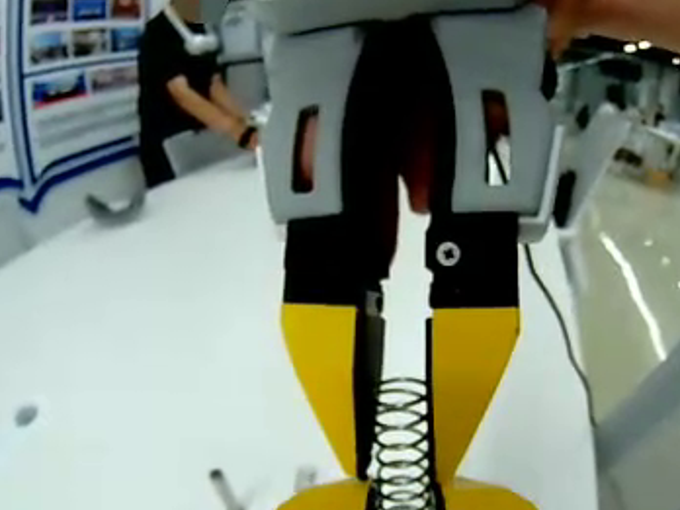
Operator: Say how far the spot at pixel (241, 430) is from the spot at pixel (155, 321).
A: 44.1 cm B: 130.0 cm C: 75.7 cm D: 25.7 cm
Robot: D
Operator: Tell me the distance from the viewpoint to the spot at pixel (155, 321).
A: 25.5 cm B: 116.9 cm C: 54.7 cm
Robot: C
Operator: Which sits further from the lens, the spot at pixel (333, 417) or the spot at pixel (624, 262)?
A: the spot at pixel (333, 417) B: the spot at pixel (624, 262)
Robot: B
Operator: When you look at this photo, can you tell me which of the two, the spot at pixel (585, 24) or the spot at pixel (342, 303), is positioned farther away from the camera that took it?
A: the spot at pixel (342, 303) B: the spot at pixel (585, 24)
Robot: B
Operator: From the camera, how far is the spot at pixel (112, 4)?
A: 91.7 cm B: 187.0 cm
Robot: B
